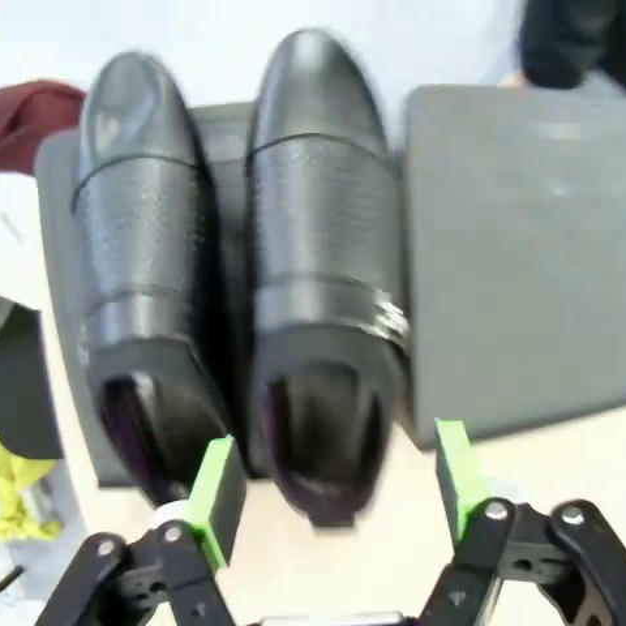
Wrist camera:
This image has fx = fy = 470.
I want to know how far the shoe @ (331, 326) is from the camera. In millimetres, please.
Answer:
The camera is 204 mm from the shoe @ (331, 326).
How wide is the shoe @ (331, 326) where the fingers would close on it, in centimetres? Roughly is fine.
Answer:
Probably around 7 cm.
